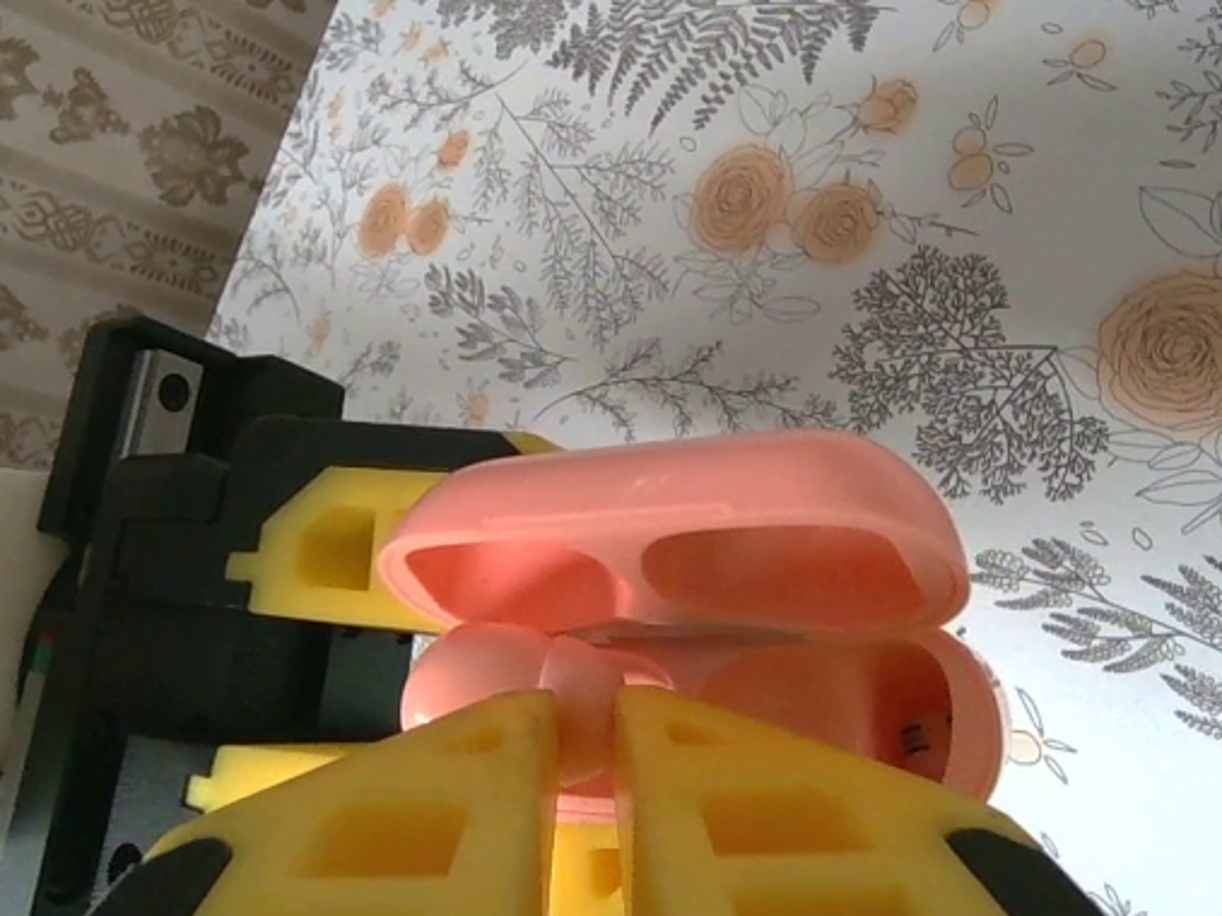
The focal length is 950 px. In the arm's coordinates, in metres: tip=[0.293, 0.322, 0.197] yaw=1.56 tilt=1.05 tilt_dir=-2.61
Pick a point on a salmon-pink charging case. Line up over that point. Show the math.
Salmon-pink charging case: at (774, 577)
Spot straight below the gripper: (1102, 736)
Offset right in the picture ≈ 0.016 m (measured parallel to the ground, though from here the point appears left of the landing spot)
Offset up in the picture ≈ 0.014 m
Picture right, in the arm's axes = (cos(yaw), sin(yaw)) = (cos(1.56), sin(1.56)) = (0.011, 1.000)
Picture up, in the arm's axes = (-sin(yaw), cos(yaw)) = (-1.000, 0.011)
Move = offset right × picture right + offset up × picture up = 0.016 × (0.011, 1.000) + 0.014 × (-1.000, 0.011) = (-0.014, 0.016) m
Goal = tip + move = (0.293, 0.322) + (-0.014, 0.016) = (0.279, 0.338) m
Distance to move = √((-0.014)² + 0.016²) = 0.021 m
Already lined up (within 0.02 m)? 0.021 ≥ 0.02, so no
